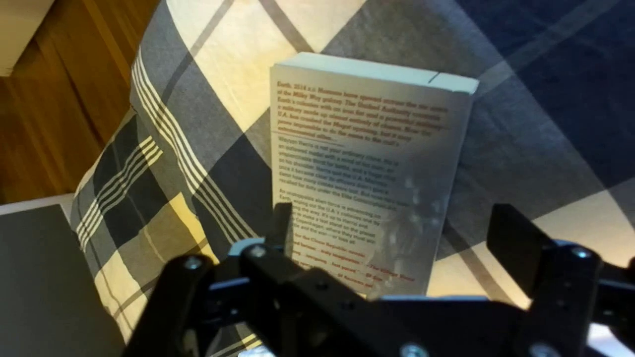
**Question:** Need depth of the plaid pillow at column 213, row 133 from the camera.
A: 56cm
B: 15cm
C: 29cm
D: 110cm
**Answer:** C

**Question:** Distance of the surface at column 222, row 79 from the lens?
A: 27cm
B: 77cm
C: 16cm
D: 46cm
**Answer:** A

**Question:** Is the separation between the surface at column 551, row 145 and the camera under 33cm?
A: Yes
B: No
**Answer:** A

**Question:** does the wooden floor at column 74, row 103 sit closer to the lens than the book at column 357, row 164 does
A: Yes
B: No
**Answer:** B

